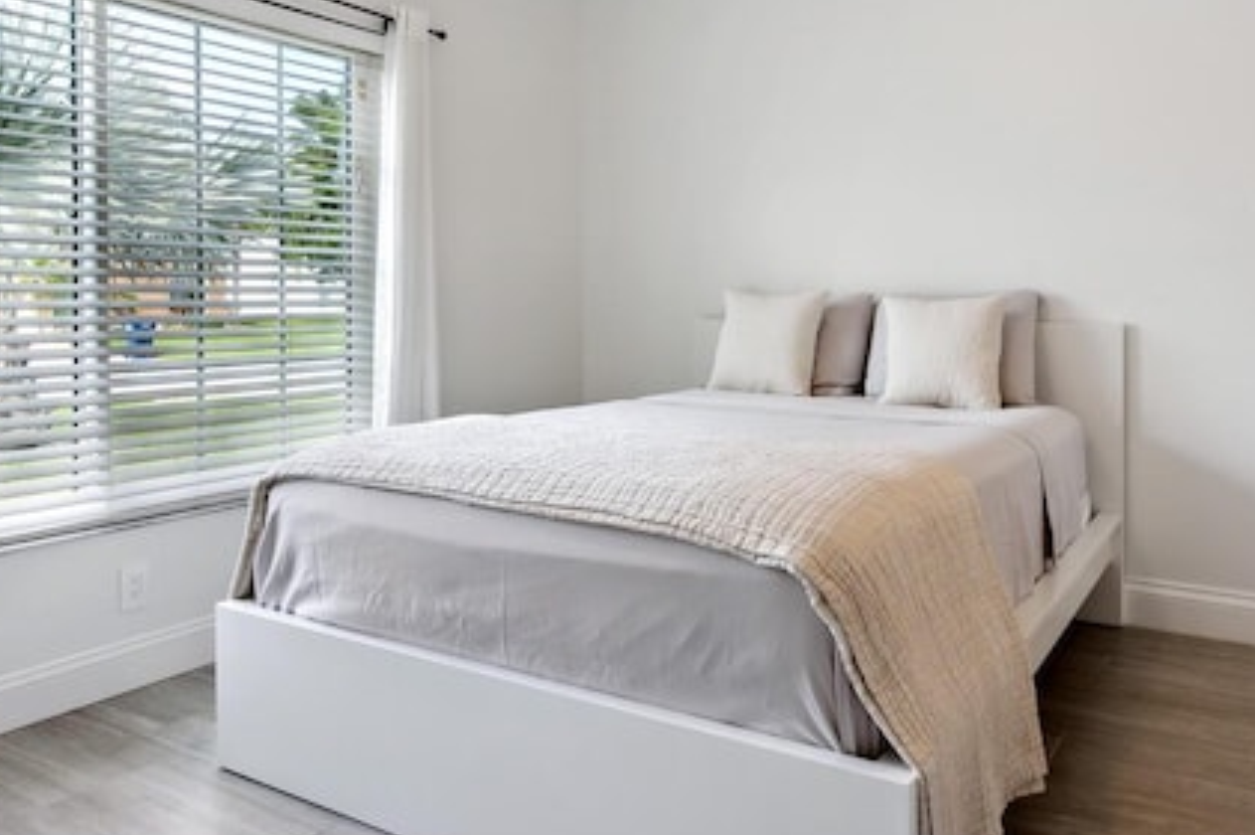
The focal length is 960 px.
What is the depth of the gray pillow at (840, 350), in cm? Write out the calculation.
Edges: (852, 293), (835, 395)
Physical size ~ 35.2 cm
Apparent size = sqrt((852 - 835)**2 + (395 - 293)**2) = 103 px
Distance from the camera = focal length * physical size / apparent size = 960 * 35.2 / 103 = 328.1 cm
